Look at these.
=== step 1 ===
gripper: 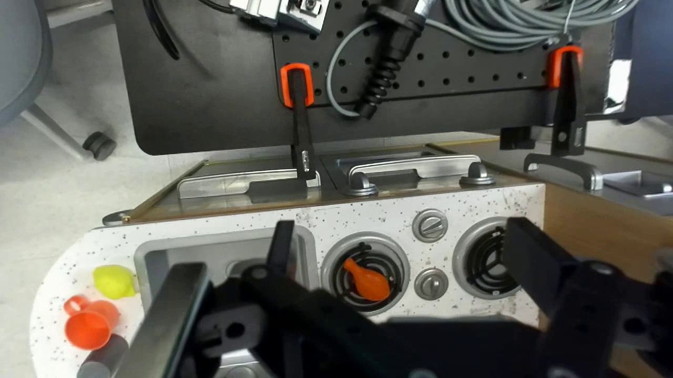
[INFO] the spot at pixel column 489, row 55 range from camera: 37 centimeters.
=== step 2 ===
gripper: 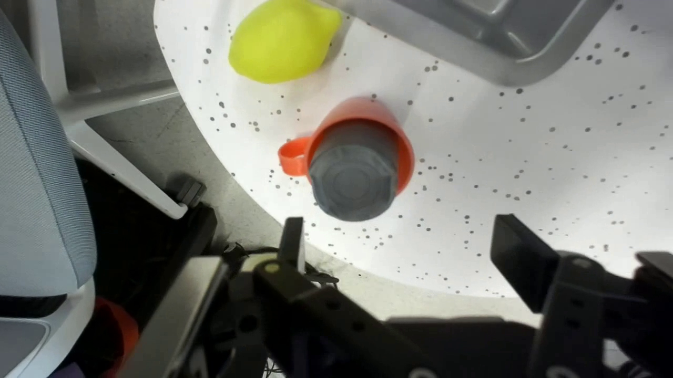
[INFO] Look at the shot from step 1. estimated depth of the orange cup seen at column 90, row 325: 52 centimeters.
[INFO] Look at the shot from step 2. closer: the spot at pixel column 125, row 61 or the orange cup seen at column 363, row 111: The orange cup seen at column 363, row 111.
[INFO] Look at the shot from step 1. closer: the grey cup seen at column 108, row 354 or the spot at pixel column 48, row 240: The grey cup seen at column 108, row 354.
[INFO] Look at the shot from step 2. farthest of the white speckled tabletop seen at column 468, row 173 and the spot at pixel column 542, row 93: The white speckled tabletop seen at column 468, row 173.
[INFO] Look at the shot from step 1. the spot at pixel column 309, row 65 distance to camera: 35 centimeters.
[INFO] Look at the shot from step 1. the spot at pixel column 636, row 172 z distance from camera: 53 centimeters.
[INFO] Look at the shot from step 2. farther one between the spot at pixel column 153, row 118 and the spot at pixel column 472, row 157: The spot at pixel column 153, row 118.
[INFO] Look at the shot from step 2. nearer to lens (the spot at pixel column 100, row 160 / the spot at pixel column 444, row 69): The spot at pixel column 444, row 69.
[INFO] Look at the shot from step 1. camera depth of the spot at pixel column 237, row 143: 36 centimeters.
